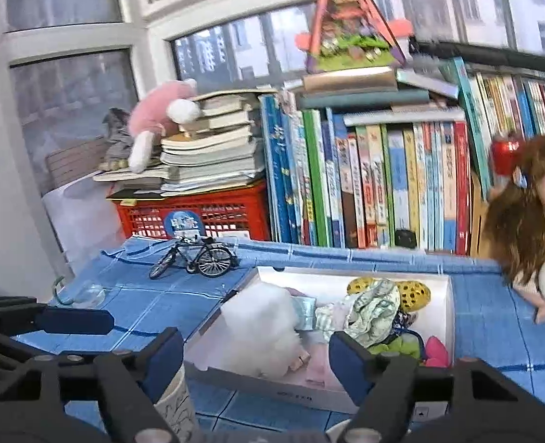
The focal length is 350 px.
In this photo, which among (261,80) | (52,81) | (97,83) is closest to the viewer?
(52,81)

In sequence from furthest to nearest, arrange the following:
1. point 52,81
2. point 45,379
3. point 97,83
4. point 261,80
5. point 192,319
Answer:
1. point 261,80
2. point 97,83
3. point 52,81
4. point 192,319
5. point 45,379

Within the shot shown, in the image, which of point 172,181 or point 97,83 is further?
point 97,83

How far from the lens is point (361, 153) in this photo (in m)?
0.58

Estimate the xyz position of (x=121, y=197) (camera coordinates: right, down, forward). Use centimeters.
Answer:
(-32.4, -5.5, 72.6)

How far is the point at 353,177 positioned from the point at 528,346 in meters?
0.39

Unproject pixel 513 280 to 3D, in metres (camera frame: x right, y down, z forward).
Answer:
(0.341, 0.075, 0.420)

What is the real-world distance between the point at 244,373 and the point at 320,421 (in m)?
0.10

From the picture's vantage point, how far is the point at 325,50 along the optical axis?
0.59 metres

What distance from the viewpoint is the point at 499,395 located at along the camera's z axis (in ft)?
0.21

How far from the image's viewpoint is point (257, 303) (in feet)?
1.18

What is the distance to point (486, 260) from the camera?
50.7cm

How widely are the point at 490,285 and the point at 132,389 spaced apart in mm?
520

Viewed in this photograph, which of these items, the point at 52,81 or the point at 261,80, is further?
the point at 261,80

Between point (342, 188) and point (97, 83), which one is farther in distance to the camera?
point (97, 83)

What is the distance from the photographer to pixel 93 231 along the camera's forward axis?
2.388ft

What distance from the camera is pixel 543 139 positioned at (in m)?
0.38

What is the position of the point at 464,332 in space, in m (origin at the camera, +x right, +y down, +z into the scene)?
(0.233, 0.129, 0.374)

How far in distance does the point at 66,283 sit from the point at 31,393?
69.4 centimetres

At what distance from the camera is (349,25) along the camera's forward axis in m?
0.57

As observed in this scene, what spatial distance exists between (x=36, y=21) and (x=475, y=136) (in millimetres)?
886

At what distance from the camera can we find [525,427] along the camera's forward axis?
0.156 feet

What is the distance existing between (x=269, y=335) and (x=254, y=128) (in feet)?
1.19
